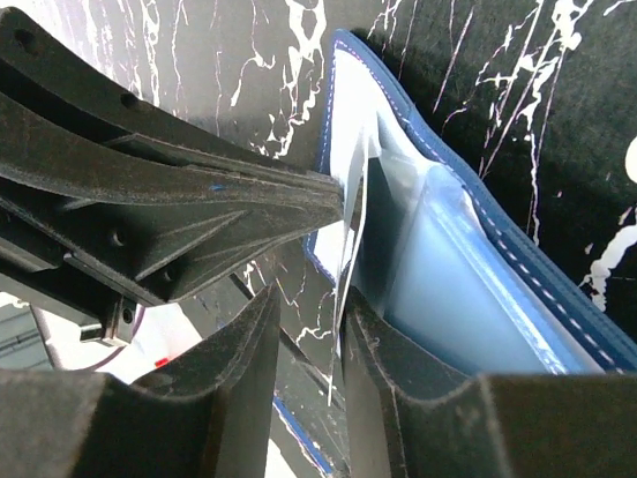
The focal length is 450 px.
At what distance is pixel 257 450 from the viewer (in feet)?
0.309

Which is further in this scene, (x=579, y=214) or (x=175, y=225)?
(x=175, y=225)

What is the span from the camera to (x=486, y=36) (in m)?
0.114

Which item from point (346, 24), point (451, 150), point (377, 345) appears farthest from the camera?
point (346, 24)

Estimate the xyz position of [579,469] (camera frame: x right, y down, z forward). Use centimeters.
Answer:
(1.7, 1.5, 3.0)

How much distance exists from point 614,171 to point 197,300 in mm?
345

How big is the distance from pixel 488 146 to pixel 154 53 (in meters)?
0.247

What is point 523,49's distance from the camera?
0.108 metres

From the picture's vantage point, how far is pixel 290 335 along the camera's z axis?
0.268 m

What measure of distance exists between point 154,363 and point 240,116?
0.588m

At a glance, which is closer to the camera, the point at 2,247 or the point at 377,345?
the point at 377,345

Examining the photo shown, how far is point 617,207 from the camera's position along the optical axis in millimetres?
103

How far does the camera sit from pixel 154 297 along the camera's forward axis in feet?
0.568

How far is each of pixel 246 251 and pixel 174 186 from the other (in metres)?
0.047

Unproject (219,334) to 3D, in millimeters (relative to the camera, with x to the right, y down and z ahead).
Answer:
(-22, 21, 100)

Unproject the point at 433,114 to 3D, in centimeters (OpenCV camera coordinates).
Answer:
(3.4, -3.7, 13.5)

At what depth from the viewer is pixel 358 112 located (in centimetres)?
14.4

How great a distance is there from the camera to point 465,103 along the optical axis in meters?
0.125

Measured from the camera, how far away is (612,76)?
95 millimetres

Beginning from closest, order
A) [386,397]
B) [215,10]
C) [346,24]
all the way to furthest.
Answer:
1. [386,397]
2. [346,24]
3. [215,10]

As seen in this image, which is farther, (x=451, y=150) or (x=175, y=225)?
(x=175, y=225)

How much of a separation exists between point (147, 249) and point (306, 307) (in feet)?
0.326

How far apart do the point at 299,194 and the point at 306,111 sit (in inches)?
1.75
